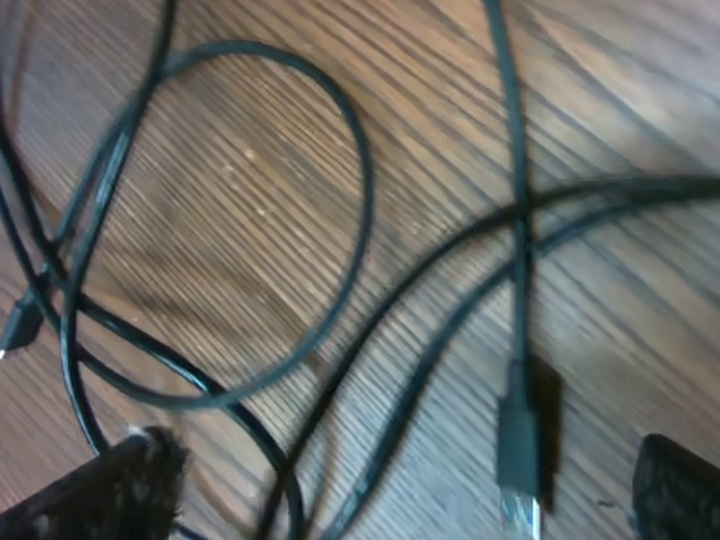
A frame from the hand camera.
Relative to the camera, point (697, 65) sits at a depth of 12 cm.
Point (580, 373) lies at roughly 14 cm from the camera.
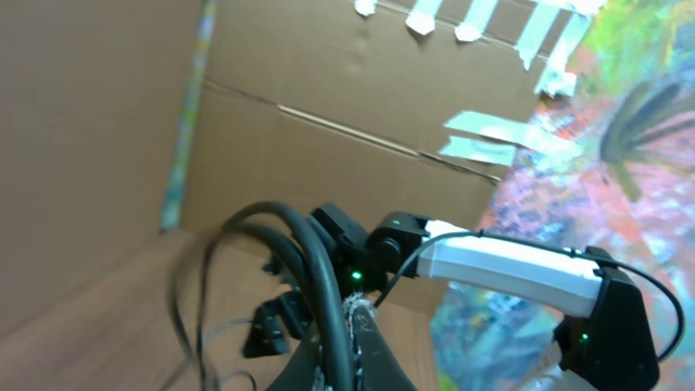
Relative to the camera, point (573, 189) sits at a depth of 89 cm.
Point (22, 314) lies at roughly 61 cm from the camera.
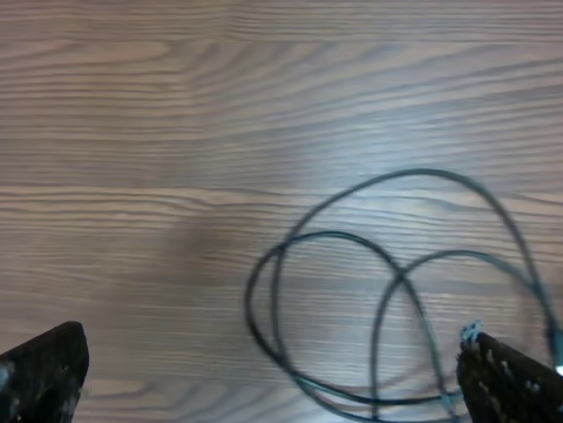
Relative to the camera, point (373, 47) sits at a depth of 31 cm.
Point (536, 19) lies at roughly 31 cm from the camera.
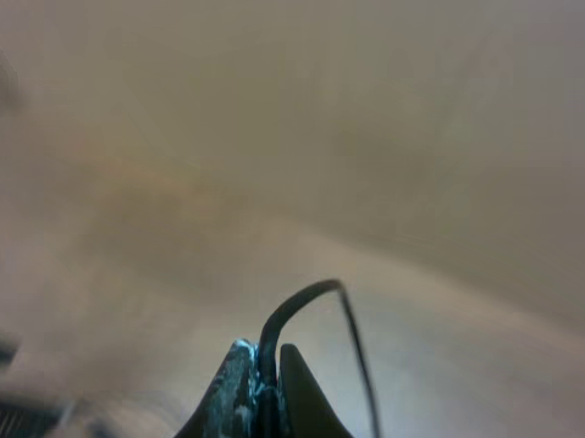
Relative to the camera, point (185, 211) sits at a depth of 70 cm.
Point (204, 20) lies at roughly 49 cm from the camera.
